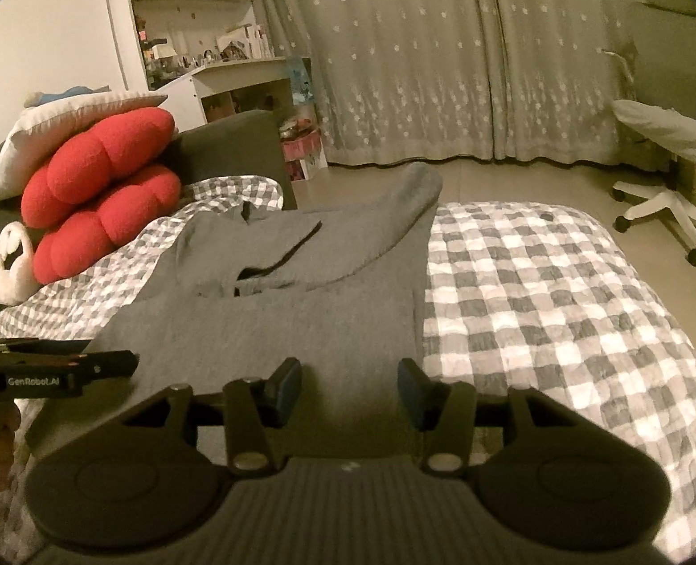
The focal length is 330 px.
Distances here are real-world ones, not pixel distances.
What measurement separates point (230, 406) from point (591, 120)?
189.8cm

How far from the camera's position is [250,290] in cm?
23.9

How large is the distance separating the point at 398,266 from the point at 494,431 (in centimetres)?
14.1

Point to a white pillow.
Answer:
(64, 123)

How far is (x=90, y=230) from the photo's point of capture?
42.2 centimetres

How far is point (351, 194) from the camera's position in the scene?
153.0 cm

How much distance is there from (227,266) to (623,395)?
303mm

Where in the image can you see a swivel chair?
(664,199)

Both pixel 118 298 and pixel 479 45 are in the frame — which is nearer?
pixel 118 298

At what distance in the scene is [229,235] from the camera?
34.3 centimetres

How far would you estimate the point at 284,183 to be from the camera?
727 mm

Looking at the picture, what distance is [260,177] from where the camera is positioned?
1.938 feet

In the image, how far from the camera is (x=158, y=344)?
216 mm

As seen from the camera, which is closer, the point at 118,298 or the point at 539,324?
the point at 539,324

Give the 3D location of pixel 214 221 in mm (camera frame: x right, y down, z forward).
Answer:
(-164, -75, 381)

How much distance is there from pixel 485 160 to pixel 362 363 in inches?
69.02

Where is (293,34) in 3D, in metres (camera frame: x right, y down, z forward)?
(-0.304, -1.397, 1.466)

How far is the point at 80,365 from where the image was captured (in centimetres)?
15.7

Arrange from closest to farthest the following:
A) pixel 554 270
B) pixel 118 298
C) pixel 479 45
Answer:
pixel 554 270 → pixel 118 298 → pixel 479 45
